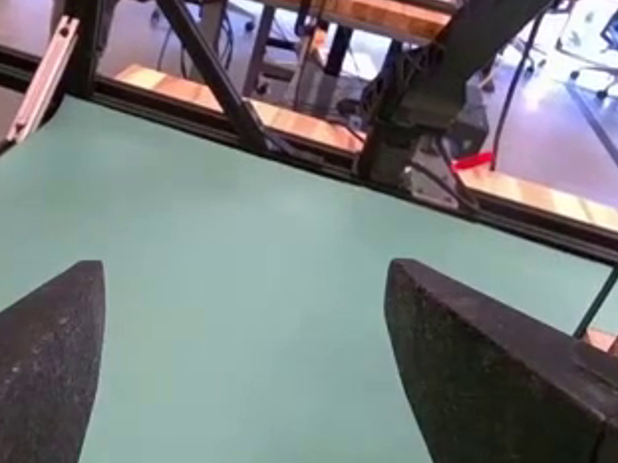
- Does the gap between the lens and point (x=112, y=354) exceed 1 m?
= no
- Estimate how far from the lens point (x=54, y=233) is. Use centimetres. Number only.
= 51.3
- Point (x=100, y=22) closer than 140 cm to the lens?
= yes
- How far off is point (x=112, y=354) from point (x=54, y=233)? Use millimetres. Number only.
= 141
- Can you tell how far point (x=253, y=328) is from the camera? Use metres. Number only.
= 0.492
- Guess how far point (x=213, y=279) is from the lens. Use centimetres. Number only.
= 52.9
